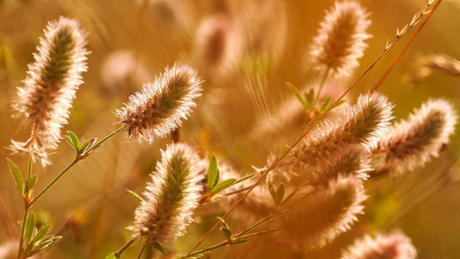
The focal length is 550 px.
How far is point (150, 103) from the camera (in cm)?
10.0
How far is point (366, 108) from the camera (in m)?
0.10
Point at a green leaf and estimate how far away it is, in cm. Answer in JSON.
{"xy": [16, 175], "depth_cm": 9.9}
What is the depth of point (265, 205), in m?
0.12
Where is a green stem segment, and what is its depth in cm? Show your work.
Pixel: (74, 163)
Endpoints: (30, 202), (123, 126)
Apparent span = √((123 - 30)² + (202 - 126)²) = 120 px
Physical span ≈ 2.1 cm
Distance = focal length · physical span / apparent span = 550 · 2.1 / 120 = 9.6 cm
